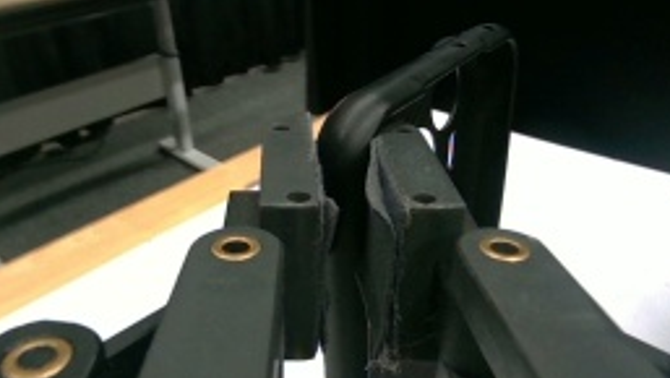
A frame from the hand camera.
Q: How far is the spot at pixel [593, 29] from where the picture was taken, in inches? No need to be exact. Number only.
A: 47
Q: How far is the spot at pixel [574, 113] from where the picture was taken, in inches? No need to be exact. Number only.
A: 51
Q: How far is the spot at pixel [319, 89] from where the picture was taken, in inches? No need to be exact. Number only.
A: 66
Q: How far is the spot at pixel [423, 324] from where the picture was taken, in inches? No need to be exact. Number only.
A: 4
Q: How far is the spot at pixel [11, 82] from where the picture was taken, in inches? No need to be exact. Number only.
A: 72
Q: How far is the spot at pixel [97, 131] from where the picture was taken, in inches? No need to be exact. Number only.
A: 85
